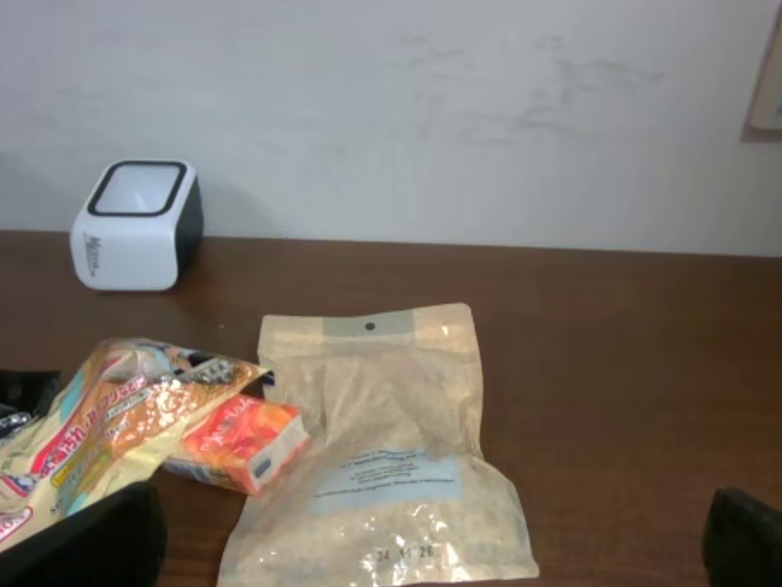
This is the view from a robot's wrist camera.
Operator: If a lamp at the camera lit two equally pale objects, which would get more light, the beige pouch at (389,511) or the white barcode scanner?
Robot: the beige pouch
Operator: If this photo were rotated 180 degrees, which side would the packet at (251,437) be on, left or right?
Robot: right
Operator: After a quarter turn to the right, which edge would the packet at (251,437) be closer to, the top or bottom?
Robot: top
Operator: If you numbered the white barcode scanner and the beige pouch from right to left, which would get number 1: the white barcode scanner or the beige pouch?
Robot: the beige pouch
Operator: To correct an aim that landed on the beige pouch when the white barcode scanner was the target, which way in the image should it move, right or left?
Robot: left
